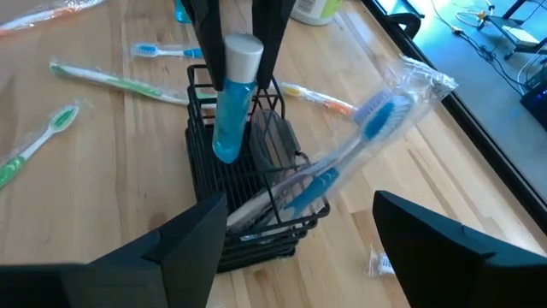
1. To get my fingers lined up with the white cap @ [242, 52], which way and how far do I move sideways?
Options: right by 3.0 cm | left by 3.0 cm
left by 3.0 cm
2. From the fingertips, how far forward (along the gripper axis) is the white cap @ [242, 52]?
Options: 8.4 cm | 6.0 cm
6.0 cm
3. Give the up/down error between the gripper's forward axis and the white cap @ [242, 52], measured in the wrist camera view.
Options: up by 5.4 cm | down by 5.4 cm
up by 5.4 cm
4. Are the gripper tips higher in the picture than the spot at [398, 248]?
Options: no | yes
yes
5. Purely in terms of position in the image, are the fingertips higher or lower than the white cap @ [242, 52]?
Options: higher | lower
lower
